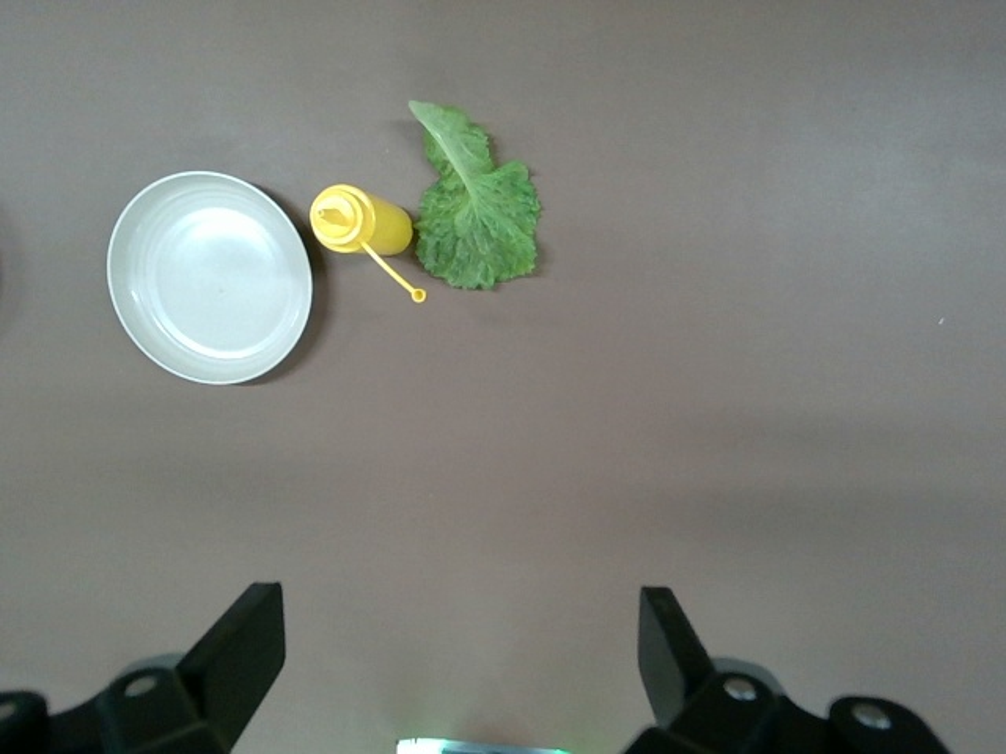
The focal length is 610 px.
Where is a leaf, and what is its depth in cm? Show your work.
Location: (480, 212)
Edges: (473, 123), (481, 287)
Apparent span = √((481 − 473)² + (287 − 123)²) = 164 px
Physical span ≈ 14.4 cm
Distance from the camera = focal length × physical span ÷ apparent span = 610 × 14.4 ÷ 164 = 53.6 cm
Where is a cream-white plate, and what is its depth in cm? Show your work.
Location: (208, 258)
Edges: (132, 201), (287, 356)
Apparent span = √((287 − 132)² + (356 − 201)²) = 219 px
Physical span ≈ 20.0 cm
Distance from the camera = focal length × physical span ÷ apparent span = 610 × 20.0 ÷ 219 = 55.7 cm
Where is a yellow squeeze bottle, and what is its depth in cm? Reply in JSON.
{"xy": [354, 220], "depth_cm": 42.6}
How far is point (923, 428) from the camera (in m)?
0.58
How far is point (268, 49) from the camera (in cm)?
54.7
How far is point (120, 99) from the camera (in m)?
0.56
